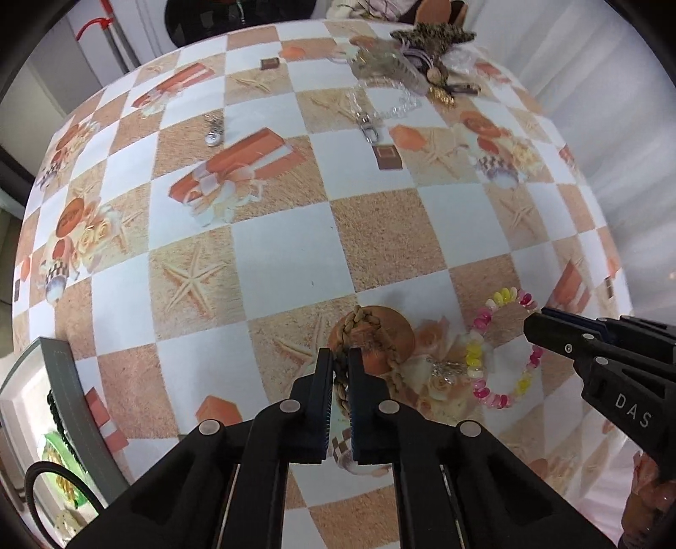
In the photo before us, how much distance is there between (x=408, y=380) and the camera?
0.146 meters

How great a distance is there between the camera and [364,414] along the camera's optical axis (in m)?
0.076

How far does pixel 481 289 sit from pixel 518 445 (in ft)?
0.438

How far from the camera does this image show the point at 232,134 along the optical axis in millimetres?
168

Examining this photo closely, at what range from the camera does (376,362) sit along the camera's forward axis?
13.8 cm

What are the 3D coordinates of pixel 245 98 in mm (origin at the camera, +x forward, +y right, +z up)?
(177, -86, 171)

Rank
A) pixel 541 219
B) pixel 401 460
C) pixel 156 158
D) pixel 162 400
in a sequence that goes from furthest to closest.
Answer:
pixel 541 219 > pixel 156 158 > pixel 162 400 > pixel 401 460

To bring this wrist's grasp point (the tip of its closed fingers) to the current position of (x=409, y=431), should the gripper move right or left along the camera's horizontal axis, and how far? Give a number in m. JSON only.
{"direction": "right", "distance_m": 0.020}

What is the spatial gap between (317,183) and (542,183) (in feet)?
0.775

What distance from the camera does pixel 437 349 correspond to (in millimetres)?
152

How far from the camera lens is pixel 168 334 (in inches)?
5.32

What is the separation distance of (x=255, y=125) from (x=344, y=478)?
0.856 ft

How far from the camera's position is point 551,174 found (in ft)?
0.677

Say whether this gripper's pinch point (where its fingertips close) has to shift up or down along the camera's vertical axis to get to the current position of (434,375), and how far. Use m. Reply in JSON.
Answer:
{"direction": "down", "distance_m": 0.019}

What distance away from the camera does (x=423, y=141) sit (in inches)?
7.28

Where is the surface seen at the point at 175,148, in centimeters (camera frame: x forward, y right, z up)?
(16.1, -13.8, 11.6)

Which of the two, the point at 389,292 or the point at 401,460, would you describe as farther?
the point at 389,292

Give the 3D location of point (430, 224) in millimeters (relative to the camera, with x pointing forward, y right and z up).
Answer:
(169, 61, 44)

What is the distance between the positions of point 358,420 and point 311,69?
289 millimetres

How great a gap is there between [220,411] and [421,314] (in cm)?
13.6

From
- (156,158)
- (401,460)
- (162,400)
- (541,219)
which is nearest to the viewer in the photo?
(401,460)

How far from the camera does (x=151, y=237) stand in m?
0.145

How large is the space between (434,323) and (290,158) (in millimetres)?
149

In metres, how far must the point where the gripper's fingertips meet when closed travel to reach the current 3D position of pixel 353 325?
0.018

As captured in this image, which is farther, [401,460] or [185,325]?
[185,325]

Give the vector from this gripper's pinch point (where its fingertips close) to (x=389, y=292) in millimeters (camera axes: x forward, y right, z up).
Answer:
(25, 29, 33)

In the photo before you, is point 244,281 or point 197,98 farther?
point 197,98
